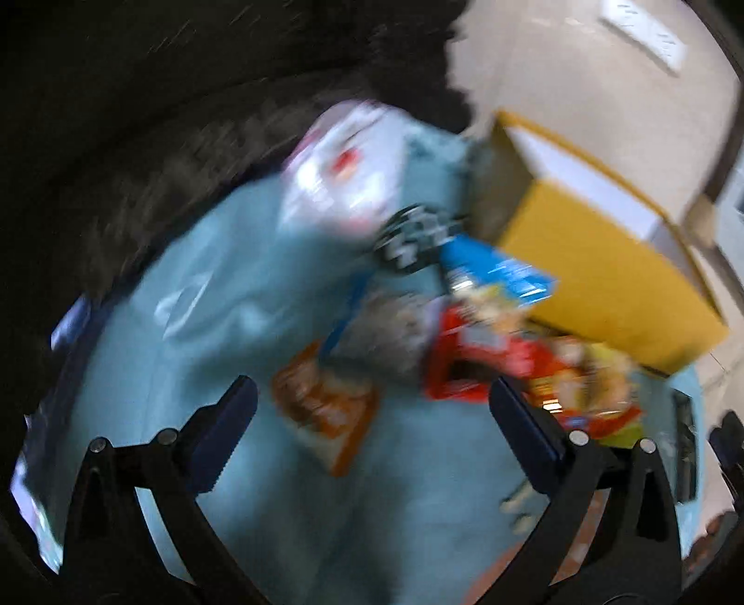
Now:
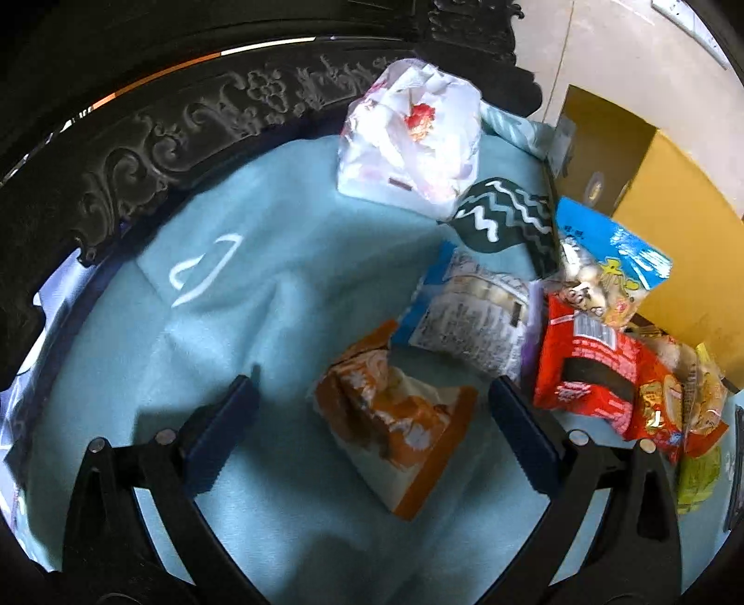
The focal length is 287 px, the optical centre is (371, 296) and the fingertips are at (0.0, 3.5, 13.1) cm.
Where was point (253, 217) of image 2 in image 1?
[216, 259]
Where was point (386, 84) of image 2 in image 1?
[319, 135]
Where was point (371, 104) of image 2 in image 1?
[305, 156]
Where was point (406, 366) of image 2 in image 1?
[331, 370]
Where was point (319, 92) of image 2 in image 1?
[265, 139]
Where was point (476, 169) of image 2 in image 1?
[399, 198]
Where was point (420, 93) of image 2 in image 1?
[348, 139]
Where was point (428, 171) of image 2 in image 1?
[353, 208]
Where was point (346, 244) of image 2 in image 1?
[290, 275]
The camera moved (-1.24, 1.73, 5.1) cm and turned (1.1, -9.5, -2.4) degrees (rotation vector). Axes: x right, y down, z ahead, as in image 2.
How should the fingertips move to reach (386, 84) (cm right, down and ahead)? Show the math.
Match in image 1: (319, 135)
Lens distortion: too large to triangulate
Depth by eye ≈ 15.0 cm
Right of the camera ≈ 1.0 cm
Down from the camera ≈ -13.8 cm
From the fingertips = (right, down, depth) - fingertips = (1.0, -13.8, 15.0) - (0.0, 3.5, 13.1) = (1.0, -17.3, 1.9) cm
If I closed now, would that point be between the fingertips? no
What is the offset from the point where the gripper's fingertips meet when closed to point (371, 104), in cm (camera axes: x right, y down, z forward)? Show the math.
Match in image 1: (305, 156)
Lens distortion: too large to triangulate
Depth by eye ≈ 15.1 cm
Right of the camera ≈ 0.0 cm
Down from the camera ≈ -12.1 cm
From the fingertips = (right, down, depth) - fingertips = (0.0, -12.1, 15.1) - (0.0, 3.5, 13.1) = (0.0, -15.6, 2.0) cm
If I closed now, would that point be between the fingertips? no
